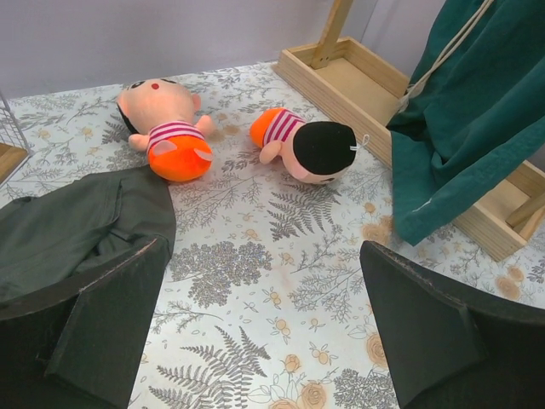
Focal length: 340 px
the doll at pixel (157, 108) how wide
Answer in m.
0.117 m
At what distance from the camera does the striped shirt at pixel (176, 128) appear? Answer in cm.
Somewhere near 45.3 cm.
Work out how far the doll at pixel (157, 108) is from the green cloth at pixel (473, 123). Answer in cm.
43.2 cm
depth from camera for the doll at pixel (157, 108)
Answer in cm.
I'd say 45.6 cm.
